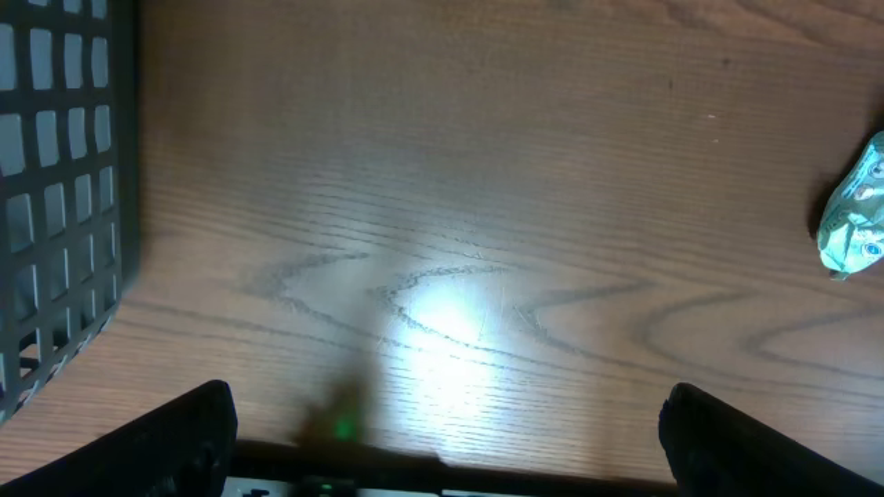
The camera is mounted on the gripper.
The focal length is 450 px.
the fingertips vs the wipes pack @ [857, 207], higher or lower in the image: lower
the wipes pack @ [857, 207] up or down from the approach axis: down
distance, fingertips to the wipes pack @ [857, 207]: 0.36 m
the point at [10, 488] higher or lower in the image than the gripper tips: lower
